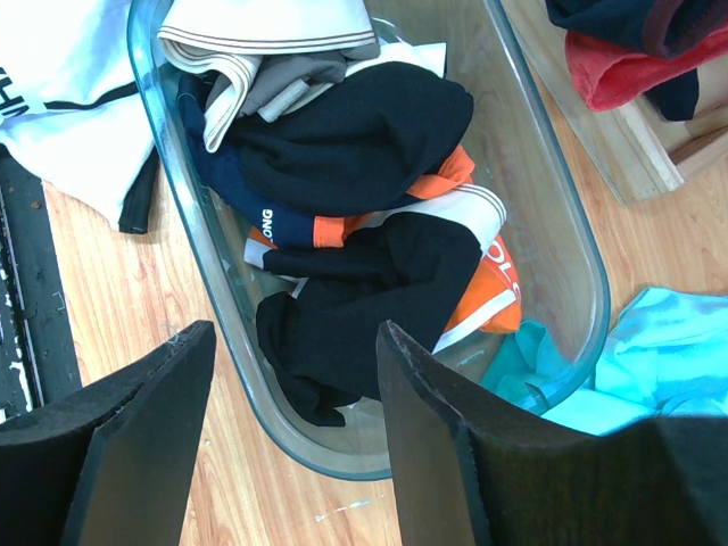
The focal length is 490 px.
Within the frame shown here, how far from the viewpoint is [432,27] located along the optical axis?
1.328ft

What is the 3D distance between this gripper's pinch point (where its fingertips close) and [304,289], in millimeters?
165

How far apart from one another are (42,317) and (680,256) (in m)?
0.532

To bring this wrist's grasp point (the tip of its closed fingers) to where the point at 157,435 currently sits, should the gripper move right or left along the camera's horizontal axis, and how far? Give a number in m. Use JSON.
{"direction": "left", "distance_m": 0.019}

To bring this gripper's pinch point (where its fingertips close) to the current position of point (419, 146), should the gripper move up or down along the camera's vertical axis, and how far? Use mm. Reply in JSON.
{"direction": "up", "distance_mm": 88}

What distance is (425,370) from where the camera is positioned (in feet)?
0.343

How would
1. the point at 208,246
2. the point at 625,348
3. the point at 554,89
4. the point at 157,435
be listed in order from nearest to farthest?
the point at 157,435
the point at 208,246
the point at 625,348
the point at 554,89

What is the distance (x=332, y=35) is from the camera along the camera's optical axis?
0.292 m

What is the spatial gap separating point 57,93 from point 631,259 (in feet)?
1.557

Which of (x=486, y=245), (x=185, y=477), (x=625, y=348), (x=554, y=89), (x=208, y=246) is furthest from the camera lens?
(x=554, y=89)

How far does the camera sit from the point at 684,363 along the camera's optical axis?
1.440 feet

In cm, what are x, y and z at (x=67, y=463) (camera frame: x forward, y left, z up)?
(5.8, 3.8, -2.4)

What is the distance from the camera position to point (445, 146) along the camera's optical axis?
28.0 centimetres

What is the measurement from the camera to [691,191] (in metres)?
0.469

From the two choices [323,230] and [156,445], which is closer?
[156,445]

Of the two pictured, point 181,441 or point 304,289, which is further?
point 304,289

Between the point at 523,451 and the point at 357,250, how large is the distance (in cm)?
26.9

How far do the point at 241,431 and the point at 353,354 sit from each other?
0.130m

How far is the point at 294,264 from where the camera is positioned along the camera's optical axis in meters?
0.304

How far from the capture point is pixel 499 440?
0.203 ft

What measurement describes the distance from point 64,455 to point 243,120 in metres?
0.291

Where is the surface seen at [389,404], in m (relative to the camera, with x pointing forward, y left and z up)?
(0.128, -0.006, -0.034)

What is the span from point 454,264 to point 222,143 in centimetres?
16.8

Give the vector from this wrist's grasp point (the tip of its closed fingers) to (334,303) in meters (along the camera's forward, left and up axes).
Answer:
(0.145, -0.003, 0.001)

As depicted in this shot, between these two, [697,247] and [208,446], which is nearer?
[208,446]

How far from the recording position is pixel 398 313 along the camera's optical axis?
11.24 inches

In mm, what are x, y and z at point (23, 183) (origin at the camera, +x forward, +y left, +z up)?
(346, 259, 68)
